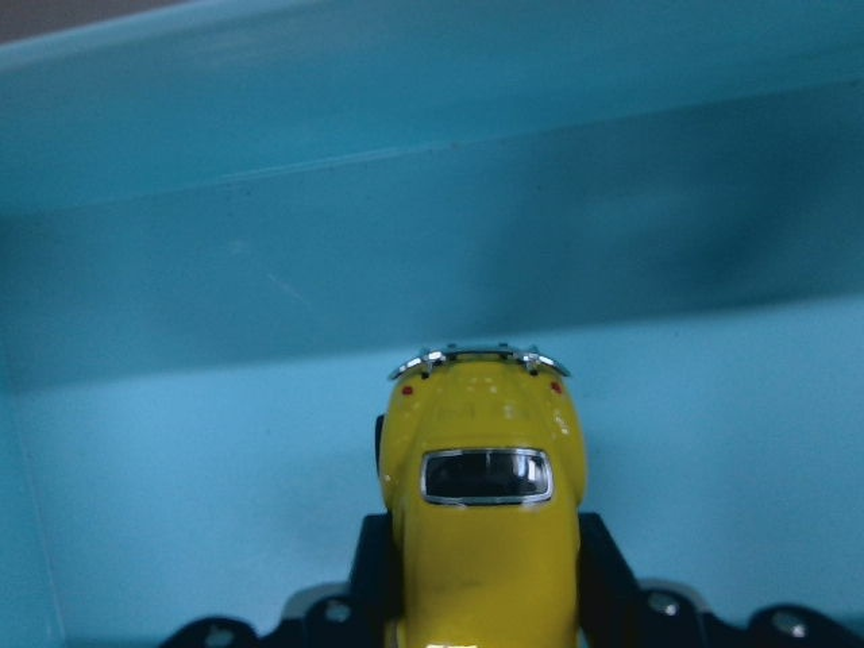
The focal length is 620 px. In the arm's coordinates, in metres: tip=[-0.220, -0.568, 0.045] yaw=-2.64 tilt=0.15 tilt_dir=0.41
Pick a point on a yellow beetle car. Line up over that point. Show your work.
Yellow beetle car: pixel (478, 439)
Going straight down, the gripper lands at: (482, 554)
Error right in the picture ≈ 0.001 m
Error up in the picture ≈ 0.036 m
Picture right, in the arm's axes = (cos(yaw), sin(yaw)) = (cos(-2.64), sin(-2.64)) = (-0.877, -0.481)
Picture up, in the arm's axes = (-sin(yaw), cos(yaw)) = (0.481, -0.877)
Move = error right * picture right + error up * picture up = 0.001 * (-0.877, -0.481) + 0.036 * (0.481, -0.877) = (0.016, -0.032) m
Goal = tip + move = (-0.220, -0.568) + (0.016, -0.032) = (-0.204, -0.600) m
Length of the move = sqrt(0.016^2 + (-0.032)^2) = 0.036 m
Lined up to begin with (within 0.02 m)? 0.036 >= 0.02, so no
